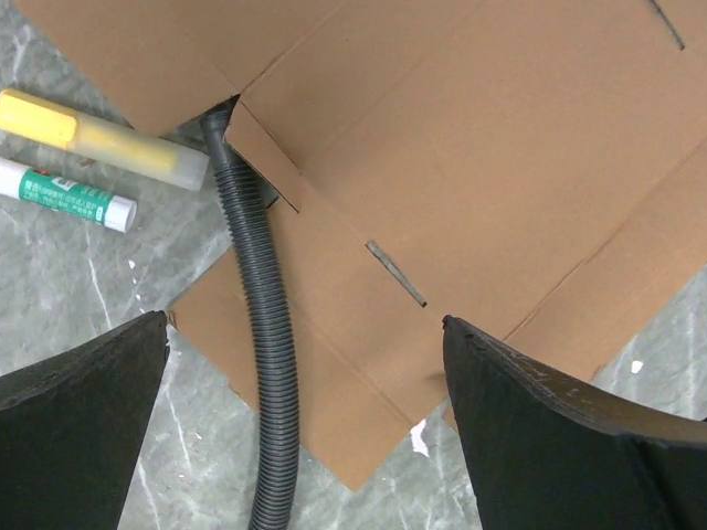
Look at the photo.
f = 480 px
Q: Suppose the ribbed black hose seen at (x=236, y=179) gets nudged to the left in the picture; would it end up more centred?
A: no
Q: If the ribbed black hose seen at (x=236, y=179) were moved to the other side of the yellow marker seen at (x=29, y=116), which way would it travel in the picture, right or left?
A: left
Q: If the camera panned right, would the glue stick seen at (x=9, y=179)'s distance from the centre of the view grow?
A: yes
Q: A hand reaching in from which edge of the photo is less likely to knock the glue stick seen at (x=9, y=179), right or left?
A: right
